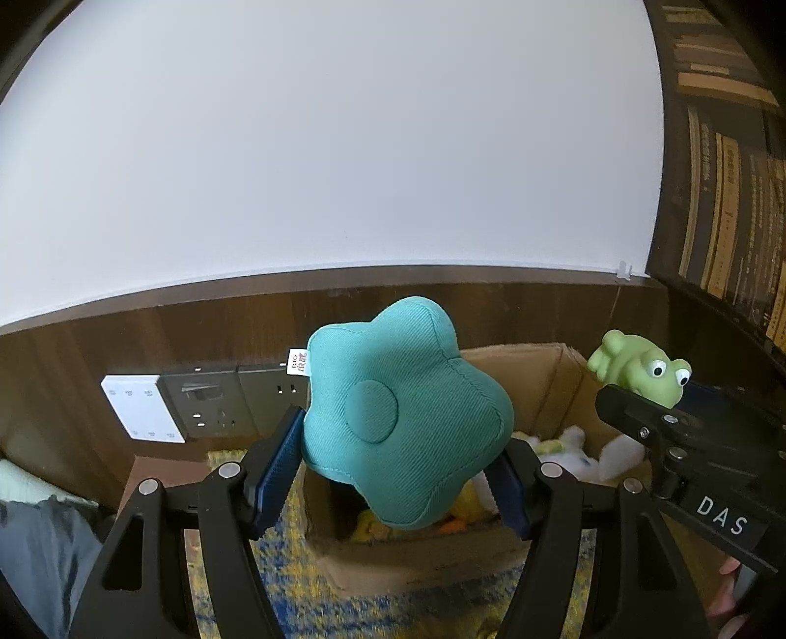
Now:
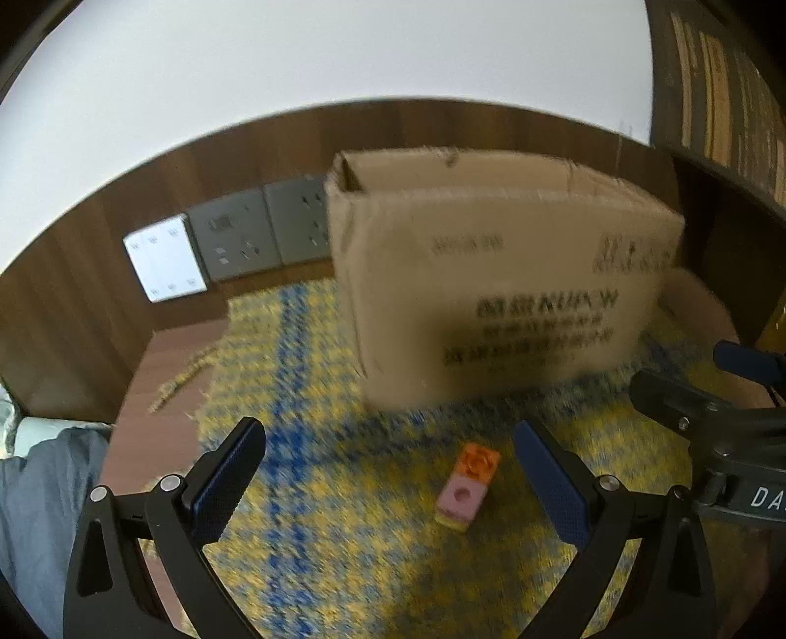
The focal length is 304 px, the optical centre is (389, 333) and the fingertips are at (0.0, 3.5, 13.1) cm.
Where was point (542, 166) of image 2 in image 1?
[530, 354]
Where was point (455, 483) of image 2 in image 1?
out of view
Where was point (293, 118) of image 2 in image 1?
[265, 302]
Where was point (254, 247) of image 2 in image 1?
[230, 419]
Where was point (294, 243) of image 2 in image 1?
[269, 421]
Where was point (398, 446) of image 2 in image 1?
[366, 624]
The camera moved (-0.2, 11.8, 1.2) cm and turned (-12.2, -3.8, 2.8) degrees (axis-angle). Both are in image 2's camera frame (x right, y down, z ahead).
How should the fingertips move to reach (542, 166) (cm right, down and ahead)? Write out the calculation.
Match in image 1: (530, 354)
Lens distortion: too large to triangulate
Estimated depth ≈ 22.9 cm
Right of the camera ≈ 14.4 cm
Down from the camera ≈ -15.8 cm
From the fingertips = (right, down, depth) − fingertips = (14.4, -15.8, 22.9) − (0.0, 3.5, 13.1) = (14.4, -19.3, 9.8) cm
If I closed now, would that point be between the fingertips? no
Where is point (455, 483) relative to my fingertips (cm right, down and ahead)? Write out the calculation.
Match in image 1: out of view, so can't triangulate
Estimated depth ≈ 13.5 cm
Right of the camera ≈ 3.3 cm
Down from the camera ≈ 7.5 cm
From the fingertips = (right, down, depth) − fingertips = (3.3, 7.5, 13.5) − (0.0, 3.5, 13.1) = (3.3, 4.0, 0.4) cm
If I closed now, would that point be between the fingertips? no
